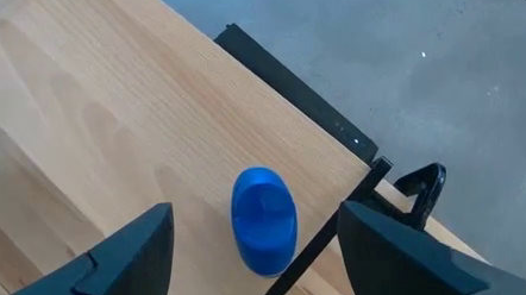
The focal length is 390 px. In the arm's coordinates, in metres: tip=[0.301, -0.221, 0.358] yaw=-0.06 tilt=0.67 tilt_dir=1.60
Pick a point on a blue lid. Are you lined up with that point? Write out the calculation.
Blue lid: pixel (263, 214)
Where the gripper would land if lowered vertically: (258, 246)
Gap right in the image ≈ 0.004 m
Gap up in the image ≈ 0.019 m
Image right, in the arm's axes = (cos(yaw), sin(yaw)) = (cos(-0.06), sin(-0.06)) = (0.998, -0.060)
Image up, in the arm's axes = (-sin(yaw), cos(yaw)) = (0.060, 0.998)
Move = gap right * image right + gap up * image up = 0.004 * (0.998, -0.060) + 0.019 * (0.060, 0.998) = (0.005, 0.019) m
Target = tip + move = (0.301, -0.221) + (0.005, 0.019) = (0.306, -0.202) m
Length of the move = sqrt(0.005^2 + 0.019^2) = 0.01965 m
Lined up (within 0.02 m)? 0.01965 < 0.02, so yes
